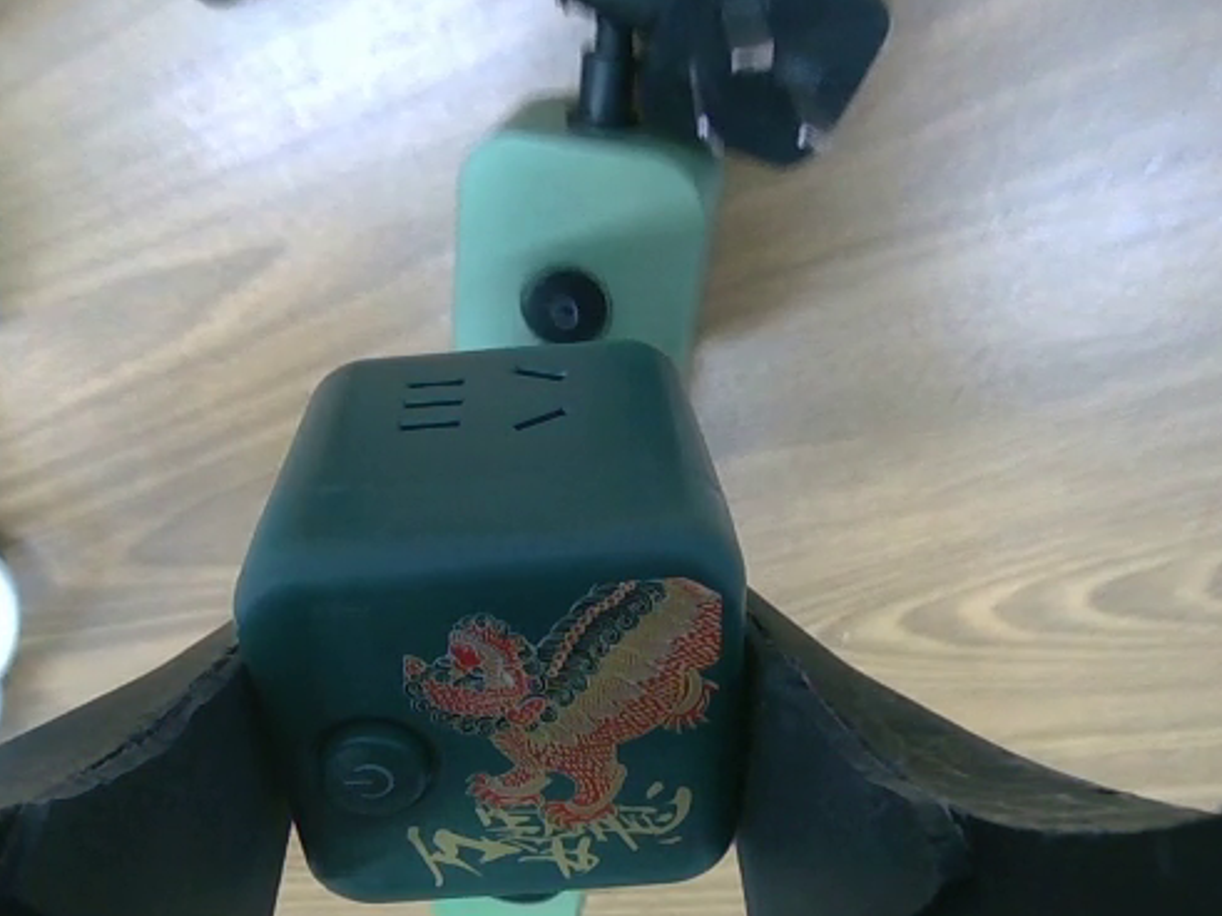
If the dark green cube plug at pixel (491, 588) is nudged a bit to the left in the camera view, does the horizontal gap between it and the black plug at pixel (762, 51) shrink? no
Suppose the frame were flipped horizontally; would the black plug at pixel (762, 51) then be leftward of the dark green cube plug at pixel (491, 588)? yes
